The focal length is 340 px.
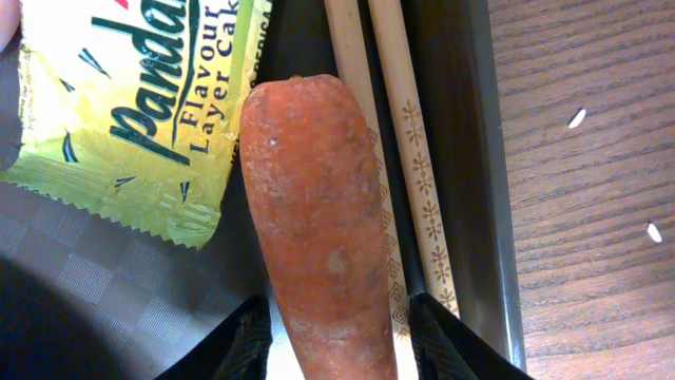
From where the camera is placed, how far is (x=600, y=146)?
9.7 centimetres

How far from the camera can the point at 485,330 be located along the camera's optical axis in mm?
101

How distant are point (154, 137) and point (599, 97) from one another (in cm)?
11.7

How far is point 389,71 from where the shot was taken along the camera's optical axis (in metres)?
0.081

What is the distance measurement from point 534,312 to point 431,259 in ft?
0.147

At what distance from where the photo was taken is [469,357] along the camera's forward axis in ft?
0.208

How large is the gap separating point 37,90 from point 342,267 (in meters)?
0.081

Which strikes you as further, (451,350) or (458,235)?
(458,235)

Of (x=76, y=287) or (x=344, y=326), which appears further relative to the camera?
(x=76, y=287)

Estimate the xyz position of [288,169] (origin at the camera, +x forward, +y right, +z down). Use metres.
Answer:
(0.062, -0.009, -0.004)

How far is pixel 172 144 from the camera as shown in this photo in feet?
0.258

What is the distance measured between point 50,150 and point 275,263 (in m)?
0.064

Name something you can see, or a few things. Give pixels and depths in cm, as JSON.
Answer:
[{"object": "wooden table", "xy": [591, 243], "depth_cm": 10.2}, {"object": "orange carrot", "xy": [322, 223], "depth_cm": 6.4}, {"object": "yellow-green snack wrapper", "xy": [138, 106], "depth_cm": 8.1}]

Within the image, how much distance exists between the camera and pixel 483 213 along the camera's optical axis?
0.093 m

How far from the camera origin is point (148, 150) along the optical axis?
8.0 cm

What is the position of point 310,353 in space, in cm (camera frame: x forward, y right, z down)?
(7.6, -0.7, 3.6)

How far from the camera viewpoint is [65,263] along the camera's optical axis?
0.093 m
